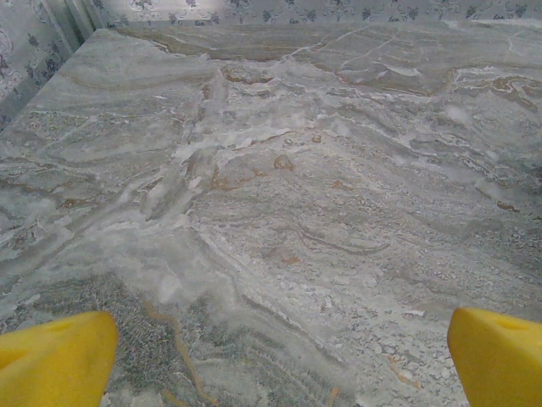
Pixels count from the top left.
Q: Estimate the extra distance from the camera to pixel (255, 221) compared with pixel (189, 391).
A: roughly 2.2 inches
Q: Please estimate how far pixel (142, 83) lies from pixel (189, 391).
A: roughly 10.5 inches
Q: If I'm looking through this camera, how far away is pixel (217, 25)?
A: roughly 14.9 inches
Q: Find out if pixel (142, 83) is farther than 8.2 inches from the camera
A: yes
Q: Assess if pixel (321, 23) is at a larger distance from the camera than pixel (299, 174).
A: yes
Q: the depth at pixel (291, 370)?
A: roughly 5.8 inches
